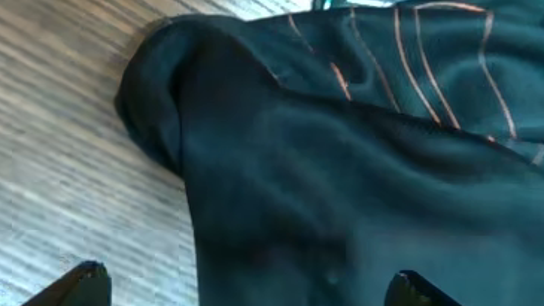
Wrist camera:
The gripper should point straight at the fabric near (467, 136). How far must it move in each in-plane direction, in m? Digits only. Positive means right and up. [0.057, 0.012]
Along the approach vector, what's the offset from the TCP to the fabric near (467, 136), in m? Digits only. 0.041
